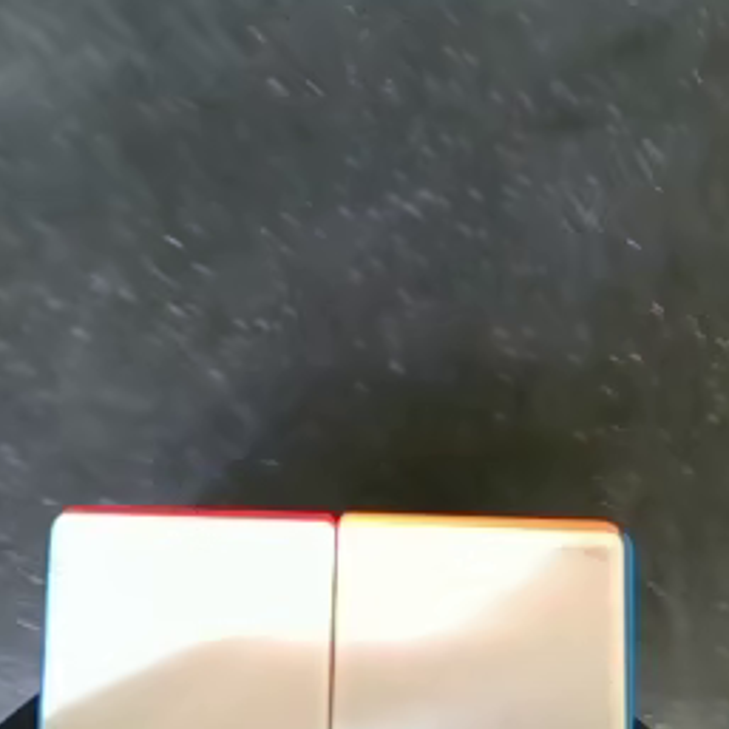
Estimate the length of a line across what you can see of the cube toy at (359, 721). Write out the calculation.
Real size ≈ 5.1 cm
Endpoints: (41, 721), (631, 721)
Size in the image = 631 - 41 = 590 px
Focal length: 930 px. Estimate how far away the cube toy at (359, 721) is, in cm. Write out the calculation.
Depth = focal length × real size / size in the image = 930 × 5.1 / 590 = 8.0 cm
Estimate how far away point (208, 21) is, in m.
0.134
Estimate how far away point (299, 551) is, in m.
0.082
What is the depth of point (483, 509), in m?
0.125
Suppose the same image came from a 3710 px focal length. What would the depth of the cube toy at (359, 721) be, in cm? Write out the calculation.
Depth = focal length × real size / size in the image = 3710 × 5.1 / 590 = 32.1 cm
